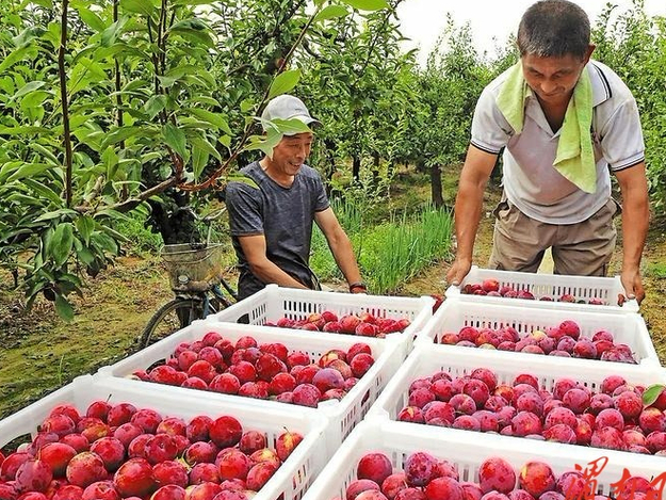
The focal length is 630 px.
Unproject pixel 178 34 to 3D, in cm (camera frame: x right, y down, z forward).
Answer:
(-29, -40, 116)

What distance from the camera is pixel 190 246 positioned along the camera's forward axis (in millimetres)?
2924

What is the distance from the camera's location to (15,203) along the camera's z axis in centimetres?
129

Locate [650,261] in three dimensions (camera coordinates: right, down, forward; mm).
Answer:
(3004, 111, 5958)

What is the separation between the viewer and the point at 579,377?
4.81 ft

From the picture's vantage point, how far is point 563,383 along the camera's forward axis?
1.39 meters

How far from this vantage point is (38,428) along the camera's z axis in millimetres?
1319

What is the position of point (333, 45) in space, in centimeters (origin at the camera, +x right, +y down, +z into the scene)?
(0, -114, 351)

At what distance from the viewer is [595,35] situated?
769cm

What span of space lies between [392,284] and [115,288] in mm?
2549

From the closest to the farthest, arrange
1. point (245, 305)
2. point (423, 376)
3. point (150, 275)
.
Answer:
point (423, 376), point (245, 305), point (150, 275)

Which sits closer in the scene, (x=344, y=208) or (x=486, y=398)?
(x=486, y=398)

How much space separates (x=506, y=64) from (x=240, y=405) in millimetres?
9905

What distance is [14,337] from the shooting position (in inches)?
171

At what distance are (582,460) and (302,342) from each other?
811mm

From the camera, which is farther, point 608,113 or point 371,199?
point 371,199

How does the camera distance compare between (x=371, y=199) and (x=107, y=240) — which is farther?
(x=371, y=199)

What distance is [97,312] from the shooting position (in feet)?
16.0

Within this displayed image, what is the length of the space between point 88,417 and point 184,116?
663 mm

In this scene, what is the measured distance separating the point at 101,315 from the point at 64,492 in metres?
3.99

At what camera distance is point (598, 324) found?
184cm

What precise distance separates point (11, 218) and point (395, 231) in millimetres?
3665

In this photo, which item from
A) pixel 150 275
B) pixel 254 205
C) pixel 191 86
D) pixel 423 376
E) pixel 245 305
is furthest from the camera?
pixel 150 275
